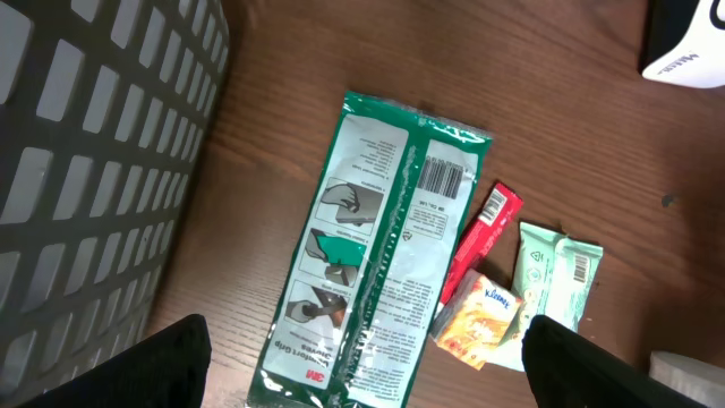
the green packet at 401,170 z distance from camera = 13 inches
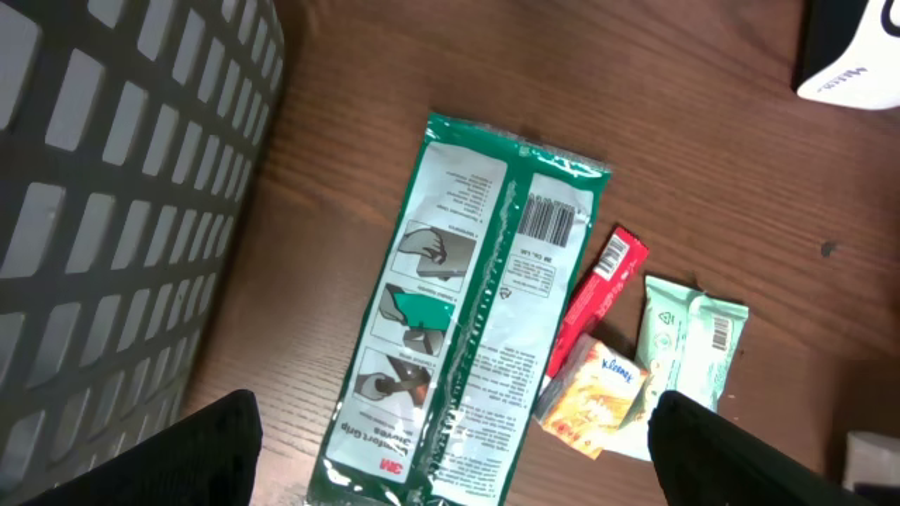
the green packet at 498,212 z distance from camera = 13 inches
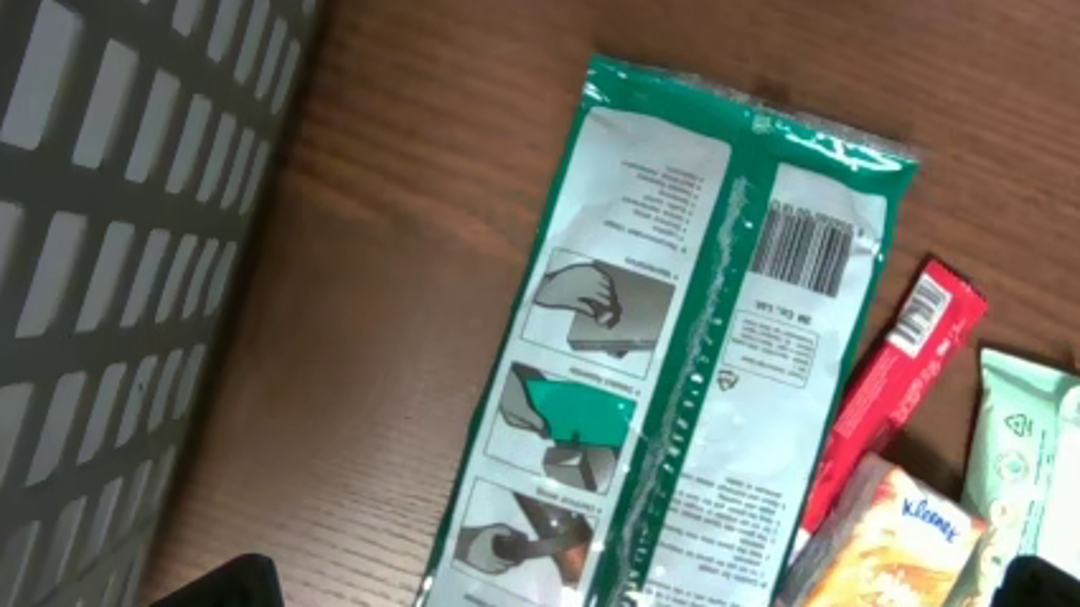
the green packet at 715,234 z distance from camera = 13 inches
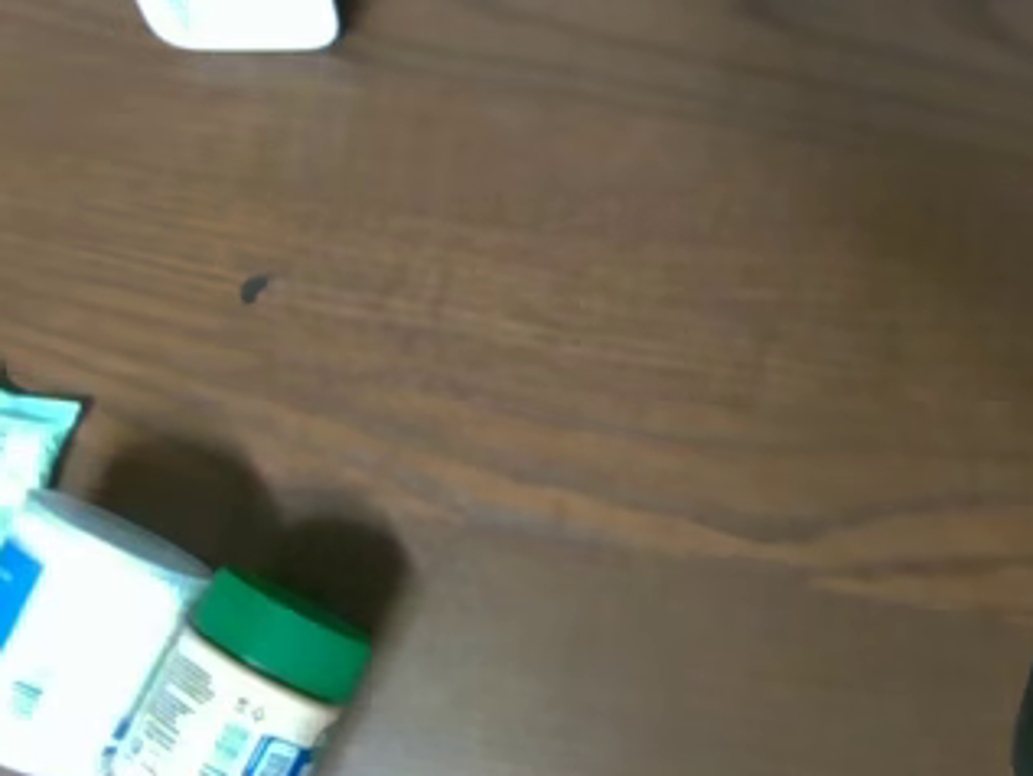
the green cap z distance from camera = 15 inches
